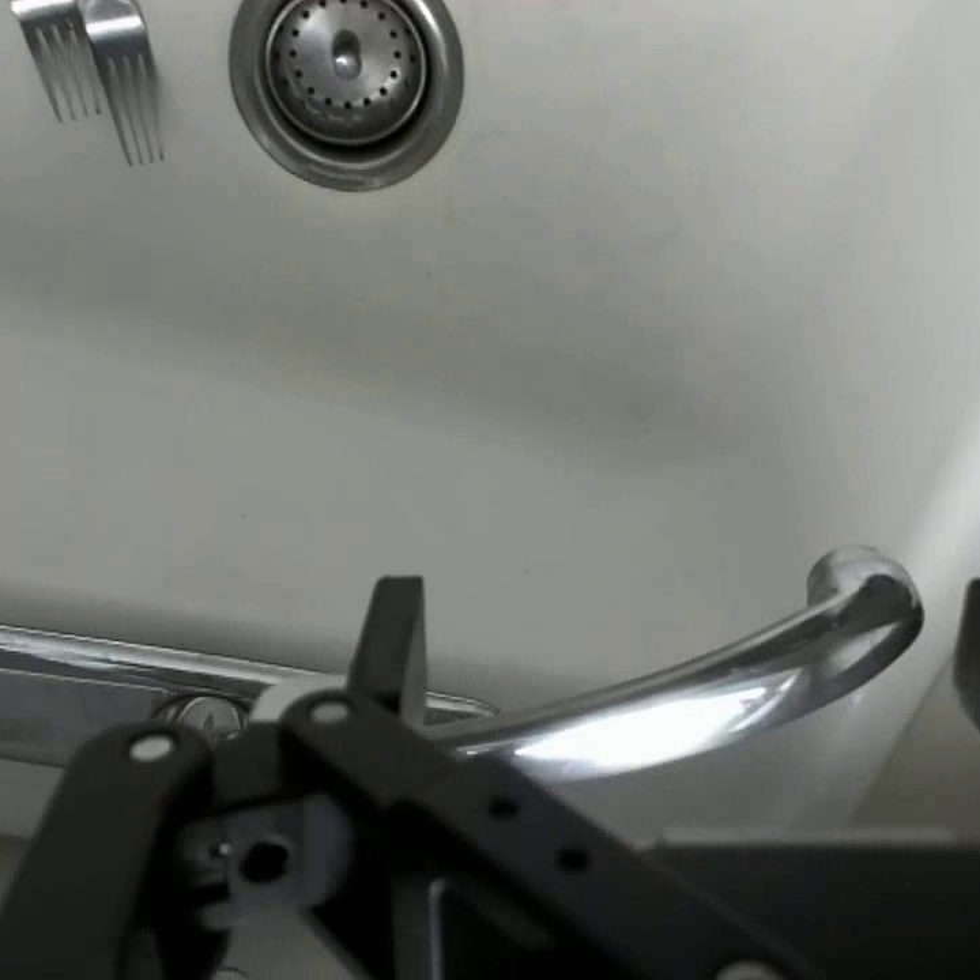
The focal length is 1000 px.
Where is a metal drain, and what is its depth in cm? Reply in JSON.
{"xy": [345, 66], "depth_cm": 49.8}
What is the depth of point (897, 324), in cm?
51.1
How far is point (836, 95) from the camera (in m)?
0.523
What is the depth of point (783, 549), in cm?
55.1
